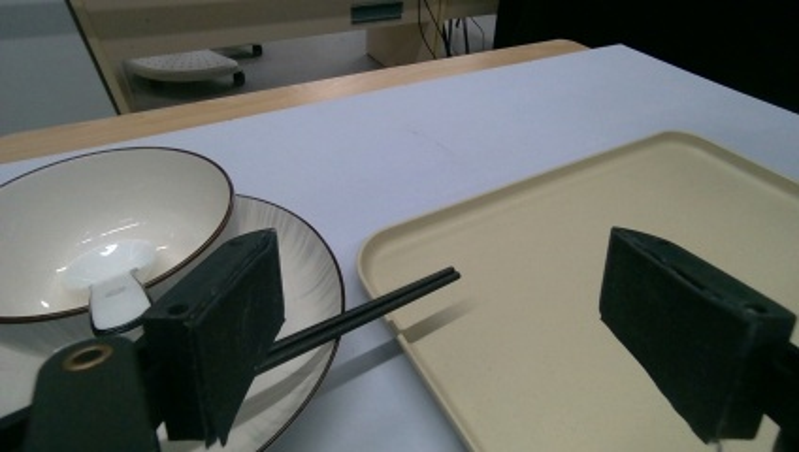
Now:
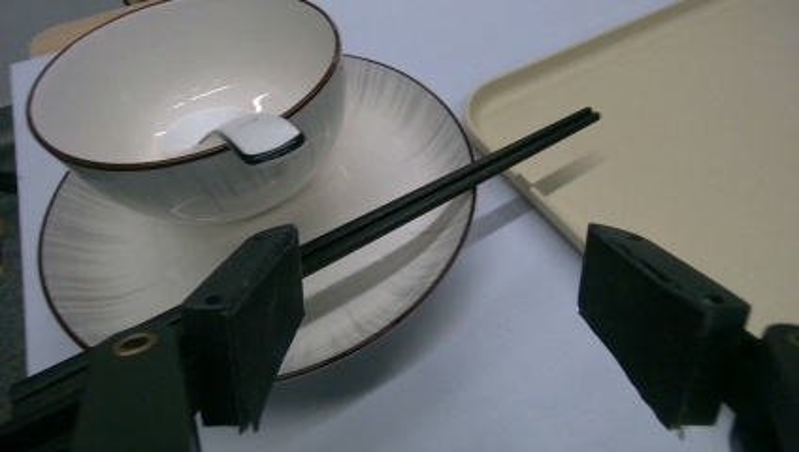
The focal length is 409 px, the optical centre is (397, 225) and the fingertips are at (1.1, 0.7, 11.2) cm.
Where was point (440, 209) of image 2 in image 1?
[315, 352]
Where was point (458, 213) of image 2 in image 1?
[322, 360]
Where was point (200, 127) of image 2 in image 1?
[106, 260]
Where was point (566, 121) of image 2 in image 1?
[434, 276]
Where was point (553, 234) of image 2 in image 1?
[415, 382]
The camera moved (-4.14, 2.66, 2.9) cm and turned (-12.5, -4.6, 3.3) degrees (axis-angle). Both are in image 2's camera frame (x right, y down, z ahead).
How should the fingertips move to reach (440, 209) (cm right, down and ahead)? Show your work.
In image 1: (315, 352)
Lens distortion: small
With the camera's turn undone = (315, 352) rotated by (12.5, 4.6, -3.3) degrees = (356, 261)
Shift in x = 356 − 440 = -84 px
Pixels from centre = 356 − 397 = -41 px
Depth = (focal length × move right − pixels from centre × move ahead) ÷ shift = (409 × (-4.14) − (-41) × 2.9) ÷ (-84) = (-1693.26 − (-118.9)) ÷ (-84) = -1574.36 ÷ (-84) = 18.7 cm
Right of the camera = (x − centre x) × depth ÷ focal length = (440 − 397) × 18.7 ÷ 409 = 2.0 cm
Down from the camera = (y − centre y) × depth ÷ focal length = (209 − 225) × 18.7 ÷ 409 = -0.7 cm
From the fingertips = (right, down, depth) − fingertips = (2.0, -0.7, 18.7) − (1.1, 0.7, 11.2) = (0.9, -1.4, 7.5) cm
Between the fingers? no
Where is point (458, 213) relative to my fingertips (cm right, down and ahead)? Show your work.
In image 1: (322, 360)
Lens distortion: small
With the camera's turn undone = (322, 360) rotated by (12.5, 4.6, -3.3) degrees = (363, 268)
Shift in x = 363 − 458 = -95 px
Pixels from centre = 363 − 397 = -34 px
Depth = (focal length × move right − pixels from centre × move ahead) ÷ shift = (409 × (-4.14) − (-34) × 2.9) ÷ (-95) = (-1693.26 − (-98.6)) ÷ (-95) = -1594.66 ÷ (-95) = 16.8 cm
Right of the camera = (x − centre x) × depth ÷ focal length = (458 − 397) × 16.8 ÷ 409 = 2.5 cm
Down from the camera = (y − centre y) × depth ÷ focal length = (213 − 225) × 16.8 ÷ 409 = -0.5 cm
From the fingertips = (right, down, depth) − fingertips = (2.5, -0.5, 16.8) − (1.1, 0.7, 11.2) = (1.4, -1.2, 5.6) cm
Between the fingers? no
